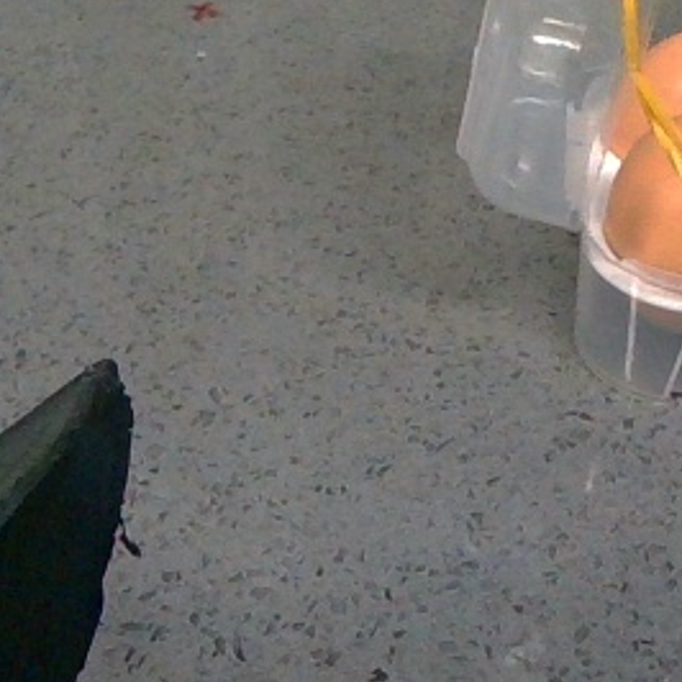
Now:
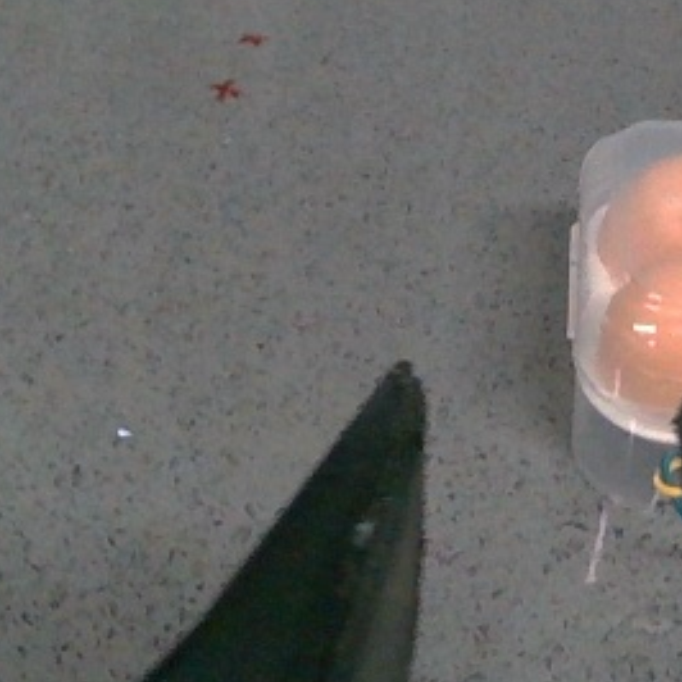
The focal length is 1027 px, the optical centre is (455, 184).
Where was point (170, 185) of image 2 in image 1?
[139, 92]
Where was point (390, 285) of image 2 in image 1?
[375, 186]
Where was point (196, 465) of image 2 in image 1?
[155, 350]
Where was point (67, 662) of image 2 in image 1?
out of view
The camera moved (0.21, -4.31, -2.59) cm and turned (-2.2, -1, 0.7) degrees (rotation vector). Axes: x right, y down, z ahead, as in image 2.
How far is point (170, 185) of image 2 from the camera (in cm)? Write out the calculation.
Same point in image 1: (139, 92)
Lens distortion: small
Without the rotation = (139, 92) rotated by (2.2, 1, -0.7) degrees = (156, 56)
Disparity in y = 56 - 185 = -129 px
Pixels from centre = 56 - 184 = -128 px
Depth = (focal length · move down - pixels from centre · move ahead) / disparity = (1027 · (-4.31) - (-128) · (-2.59)) / (-129) = (-4426.37 - 331.52) / (-129) = -4757.89 / (-129) = 36.9 cm
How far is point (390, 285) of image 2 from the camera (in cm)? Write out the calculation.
Same point in image 1: (375, 186)
Lens distortion: small
Without the rotation = (375, 186) rotated by (2.2, 1, -0.7) degrees = (393, 147)
Disparity in y = 147 - 285 = -138 px
Pixels from centre = 147 - 184 = -37 px
Depth = (focal length · move down - pixels from centre · move ahead) / disparity = (1027 · (-4.31) - (-37) · (-2.59)) / (-138) = (-4426.37 - 95.83) / (-138) = -4522.2 / (-138) = 32.8 cm
